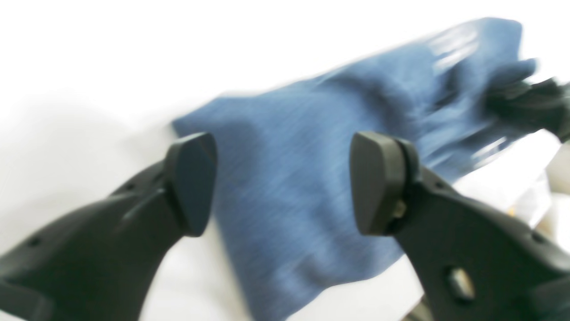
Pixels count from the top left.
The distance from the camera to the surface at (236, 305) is 17.6 centimetres.
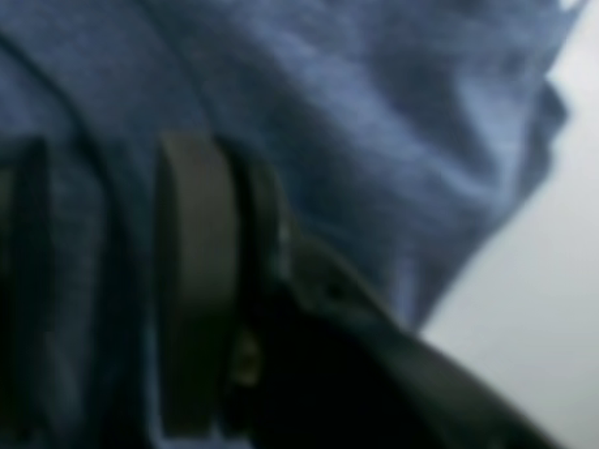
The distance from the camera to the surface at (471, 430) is 7.0 centimetres.
